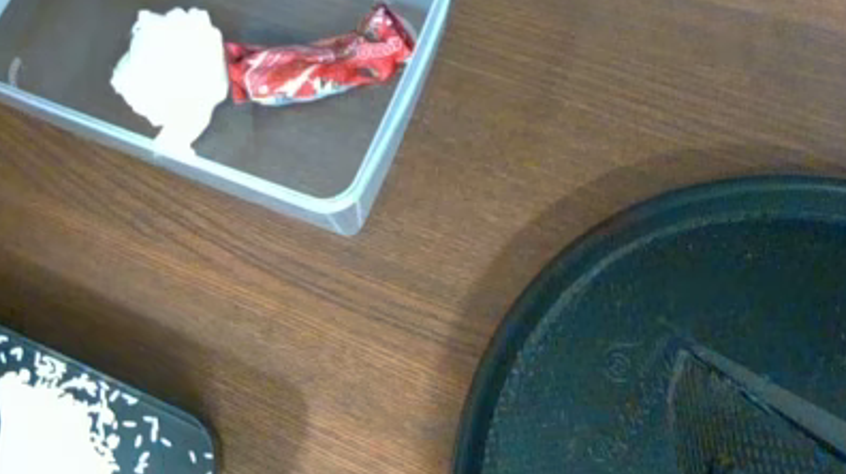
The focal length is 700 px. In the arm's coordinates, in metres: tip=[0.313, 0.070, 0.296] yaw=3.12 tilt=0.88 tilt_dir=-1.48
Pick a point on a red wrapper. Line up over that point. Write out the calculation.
Red wrapper: at (289, 73)
Going straight down, the gripper lands at: (411, 431)
Offset right in the picture ≈ -0.068 m
Offset up in the picture ≈ 0.206 m
Picture right, in the arm's axes = (cos(yaw), sin(yaw)) = (cos(3.12), sin(3.12)) = (-1.000, 0.022)
Picture up, in the arm's axes = (-sin(yaw), cos(yaw)) = (-0.022, -1.000)
Move = offset right × picture right + offset up × picture up = -0.068 × (-1.000, 0.022) + 0.206 × (-0.022, -1.000) = (0.063, -0.207) m
Goal = tip + move = (0.313, 0.070) + (0.063, -0.207) = (0.376, -0.137) m
Length of the move = √(0.063² + (-0.207)²) = 0.216 m
Already lined up (within 0.02 m)? 0.216 ≥ 0.02, so no
